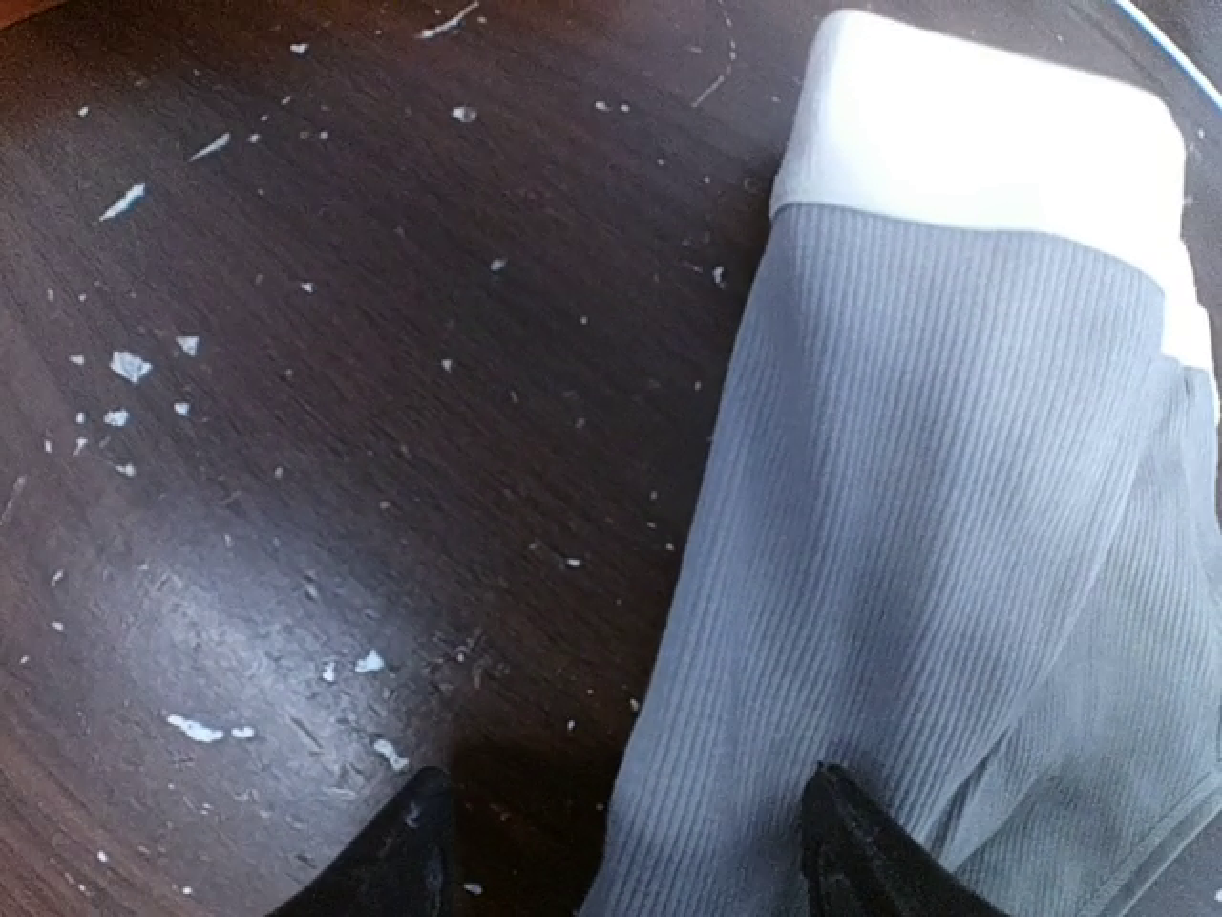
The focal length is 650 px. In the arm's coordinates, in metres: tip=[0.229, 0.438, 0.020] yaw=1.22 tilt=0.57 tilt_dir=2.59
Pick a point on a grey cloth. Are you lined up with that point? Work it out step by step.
Grey cloth: pixel (948, 593)
Spot straight below the gripper: (629, 802)
Gap right in the image ≈ 0.045 m
Gap up in the image ≈ 0.032 m
Image right, in the arm's axes = (cos(yaw), sin(yaw)) = (cos(1.22), sin(1.22)) = (0.344, 0.939)
Image up, in the arm's axes = (-sin(yaw), cos(yaw)) = (-0.939, 0.344)
Move = gap right × image right + gap up × image up = 0.045 × (0.344, 0.939) + 0.032 × (-0.939, 0.344) = (-0.015, 0.053) m
Goal = tip + move = (0.229, 0.438) + (-0.015, 0.053) = (0.214, 0.491) m
Distance to move = √((-0.015)² + 0.053²) = 0.055 m
Lined up (within 0.02 m)? 0.055 ≥ 0.02, so no
